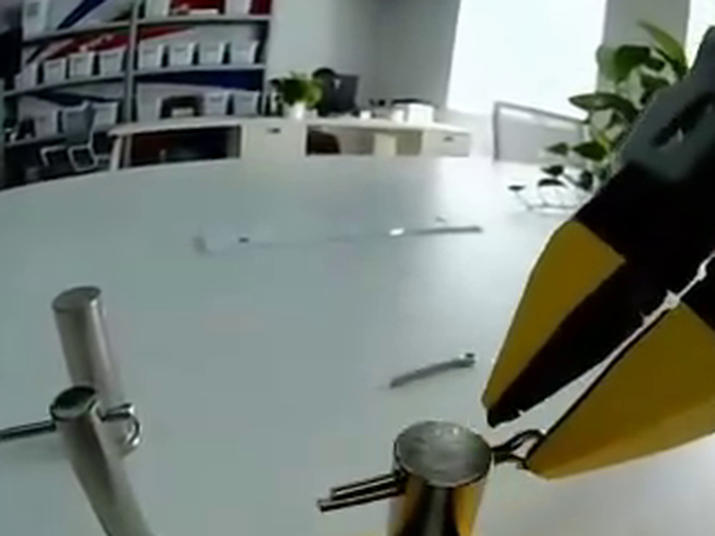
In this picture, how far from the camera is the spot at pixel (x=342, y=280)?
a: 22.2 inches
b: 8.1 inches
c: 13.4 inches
c
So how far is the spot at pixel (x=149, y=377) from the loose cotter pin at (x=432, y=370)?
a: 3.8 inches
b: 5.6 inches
b
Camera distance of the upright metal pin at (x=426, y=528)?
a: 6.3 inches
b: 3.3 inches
b
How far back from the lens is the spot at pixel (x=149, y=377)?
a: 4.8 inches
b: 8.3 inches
b
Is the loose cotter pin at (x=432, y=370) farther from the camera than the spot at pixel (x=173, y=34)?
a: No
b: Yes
a
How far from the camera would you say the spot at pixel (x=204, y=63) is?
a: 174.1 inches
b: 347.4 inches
a
